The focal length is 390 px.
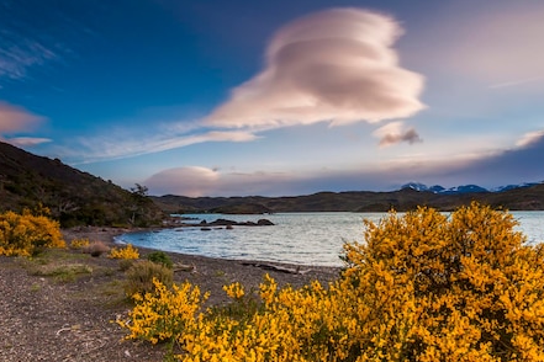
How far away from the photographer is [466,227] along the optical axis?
542 cm

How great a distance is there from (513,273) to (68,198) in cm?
7055

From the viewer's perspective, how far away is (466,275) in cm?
500

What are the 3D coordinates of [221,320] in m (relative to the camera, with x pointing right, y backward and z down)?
(-0.82, -6.42, 2.35)

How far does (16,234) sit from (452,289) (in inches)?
844

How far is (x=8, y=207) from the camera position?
140 feet

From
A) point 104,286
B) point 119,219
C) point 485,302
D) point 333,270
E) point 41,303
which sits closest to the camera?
point 485,302

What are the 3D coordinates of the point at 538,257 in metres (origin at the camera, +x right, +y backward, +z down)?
(3.96, -5.28, 1.15)

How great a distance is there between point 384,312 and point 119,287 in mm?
10668

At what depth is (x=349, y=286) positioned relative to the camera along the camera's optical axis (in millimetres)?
6223

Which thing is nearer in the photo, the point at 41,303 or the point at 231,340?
the point at 231,340

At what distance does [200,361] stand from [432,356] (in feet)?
8.97

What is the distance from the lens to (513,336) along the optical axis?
450 cm

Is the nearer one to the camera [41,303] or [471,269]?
[471,269]

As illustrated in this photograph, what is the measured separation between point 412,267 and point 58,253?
70.8 feet

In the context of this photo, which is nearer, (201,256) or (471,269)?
(471,269)

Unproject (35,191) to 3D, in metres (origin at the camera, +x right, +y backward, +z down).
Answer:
(-32.56, -57.53, 1.73)

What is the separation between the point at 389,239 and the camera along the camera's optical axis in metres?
5.58

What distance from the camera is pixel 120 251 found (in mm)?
23543

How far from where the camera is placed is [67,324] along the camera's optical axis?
9.26 m

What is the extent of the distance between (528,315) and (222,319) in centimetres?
479

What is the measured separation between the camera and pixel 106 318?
388 inches

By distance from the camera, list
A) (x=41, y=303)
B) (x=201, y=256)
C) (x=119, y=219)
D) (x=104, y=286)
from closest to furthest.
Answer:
1. (x=41, y=303)
2. (x=104, y=286)
3. (x=201, y=256)
4. (x=119, y=219)
